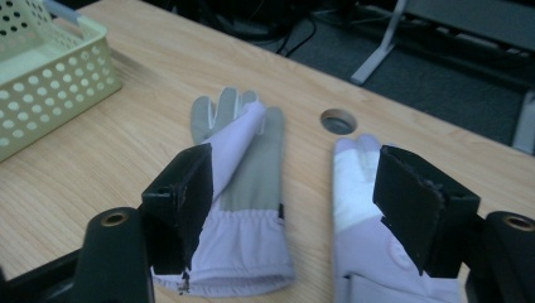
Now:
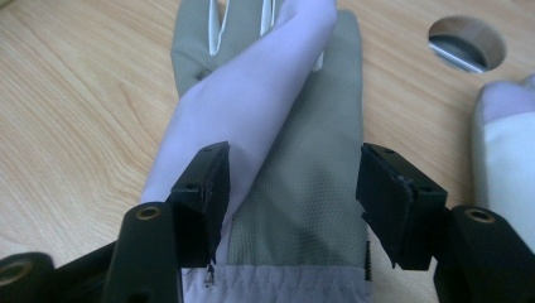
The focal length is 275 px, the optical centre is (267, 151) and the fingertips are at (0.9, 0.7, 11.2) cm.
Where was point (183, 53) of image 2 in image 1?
[197, 128]
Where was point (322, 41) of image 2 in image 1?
[259, 121]
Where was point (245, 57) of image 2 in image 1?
[227, 128]
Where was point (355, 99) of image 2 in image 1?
[278, 147]
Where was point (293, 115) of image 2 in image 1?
[247, 154]
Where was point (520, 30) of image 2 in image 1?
[365, 115]
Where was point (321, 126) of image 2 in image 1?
[260, 157]
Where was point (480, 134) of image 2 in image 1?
[333, 159]
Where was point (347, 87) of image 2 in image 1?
[274, 142]
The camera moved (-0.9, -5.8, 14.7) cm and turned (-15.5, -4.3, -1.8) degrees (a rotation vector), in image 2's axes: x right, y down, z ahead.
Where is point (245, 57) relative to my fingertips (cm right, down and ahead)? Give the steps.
Same point in image 1: (227, 128)
Lens distortion: small
Corrected for the turn = (227, 128) rotated by (15.5, 4.3, 1.8) degrees = (248, 49)
Shift in y = 49 - 57 = -8 px, too small to triangulate
Depth ~ 10.2 cm
Right of the camera = (x - centre x) * depth / focal length = (245 - 267) * 10.2 / 275 = -0.8 cm
Down from the camera = (y - centre y) * depth / focal length = (57 - 151) * 10.2 / 275 = -3.5 cm
Offset = (right, down, depth) - fingertips = (-0.8, -3.5, 10.2) - (0.9, 0.7, 11.2) = (-1.7, -4.2, -1.0) cm
Would closing now pinch that exact spot? no
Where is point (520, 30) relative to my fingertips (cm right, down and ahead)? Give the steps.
Same point in image 1: (365, 115)
Lens distortion: small
Corrected for the turn = (365, 115) rotated by (15.5, 4.3, 1.8) degrees = (400, 36)
Shift in x = 400 - 520 = -120 px
Pixels from centre = 400 - 267 = 133 px
Depth = (focal length * move right - pixels from centre * move ahead) / shift = (275 * (-0.9) - 133 * 14.7) / (-120) = (-247.5 - 1955.1) / (-120) = -2202.6 / (-120) = 18.4 cm
Right of the camera ~ 17.1 cm
Down from the camera ~ -8.1 cm
Offset = (right, down, depth) - fingertips = (17.1, -8.1, 18.4) - (0.9, 0.7, 11.2) = (16.2, -8.8, 7.2) cm
Would closing now pinch that exact spot? no
